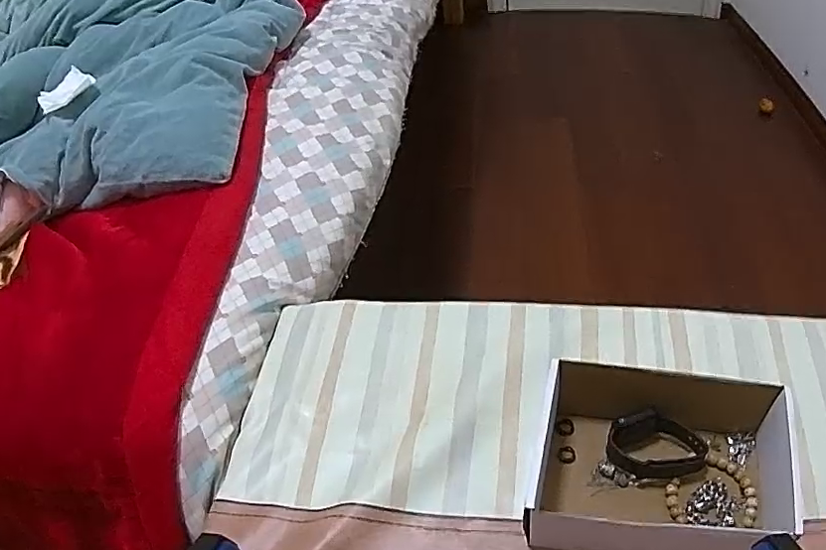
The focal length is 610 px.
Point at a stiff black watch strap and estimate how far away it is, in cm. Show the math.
Pixel: (649, 423)
Edges: (611, 426), (699, 470)
Apparent span = √((699 - 611)² + (470 - 426)²) = 98 px
Real span ≈ 7.5 cm
Distance = focal length × real span / apparent span = 610 × 7.5 / 98 = 46.7 cm
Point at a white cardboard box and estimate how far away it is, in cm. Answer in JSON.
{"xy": [599, 526], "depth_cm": 36.9}
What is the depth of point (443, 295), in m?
1.20
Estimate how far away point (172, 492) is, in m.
0.45
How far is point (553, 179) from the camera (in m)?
1.42
